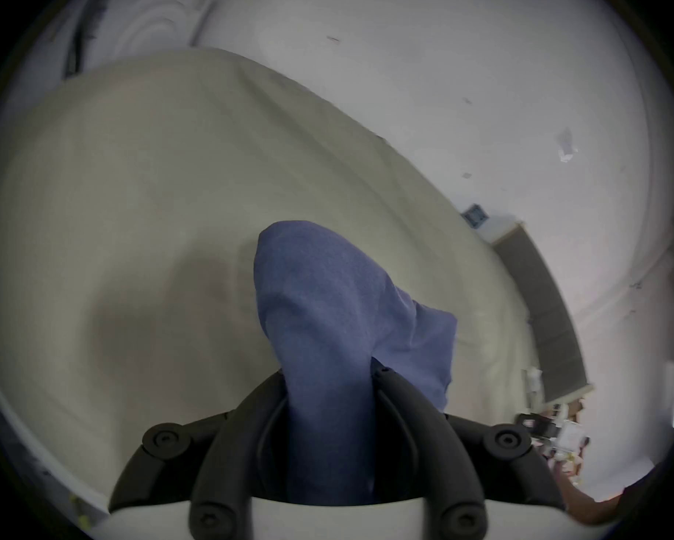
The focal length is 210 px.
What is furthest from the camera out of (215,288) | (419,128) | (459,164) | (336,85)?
(459,164)

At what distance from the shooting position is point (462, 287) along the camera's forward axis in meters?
0.41

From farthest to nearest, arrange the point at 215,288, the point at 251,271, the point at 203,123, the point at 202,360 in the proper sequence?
the point at 203,123
the point at 251,271
the point at 215,288
the point at 202,360

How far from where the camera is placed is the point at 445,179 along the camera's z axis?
100.6cm

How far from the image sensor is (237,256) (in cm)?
16.1

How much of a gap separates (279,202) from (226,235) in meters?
0.07

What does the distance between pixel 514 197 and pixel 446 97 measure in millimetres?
801

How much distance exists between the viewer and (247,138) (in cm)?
23.6

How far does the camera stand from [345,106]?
77.4cm

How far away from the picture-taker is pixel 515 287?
94.9cm

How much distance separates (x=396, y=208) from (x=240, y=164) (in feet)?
0.96

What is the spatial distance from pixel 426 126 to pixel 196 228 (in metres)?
1.08

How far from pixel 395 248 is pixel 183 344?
289mm

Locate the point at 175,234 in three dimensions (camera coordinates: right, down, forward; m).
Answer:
(-0.130, -0.028, 0.135)

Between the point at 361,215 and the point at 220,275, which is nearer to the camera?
the point at 220,275

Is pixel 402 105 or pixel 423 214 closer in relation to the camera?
pixel 423 214

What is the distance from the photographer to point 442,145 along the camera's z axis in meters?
0.86

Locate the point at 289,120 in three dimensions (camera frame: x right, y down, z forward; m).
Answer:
(-0.094, -0.296, 0.337)

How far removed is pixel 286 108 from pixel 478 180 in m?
1.13

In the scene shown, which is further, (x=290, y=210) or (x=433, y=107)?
(x=433, y=107)

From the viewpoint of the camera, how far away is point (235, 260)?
15.8 cm

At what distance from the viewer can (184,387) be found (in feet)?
0.31

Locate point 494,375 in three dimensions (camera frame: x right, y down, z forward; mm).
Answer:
(337, 225, 325)
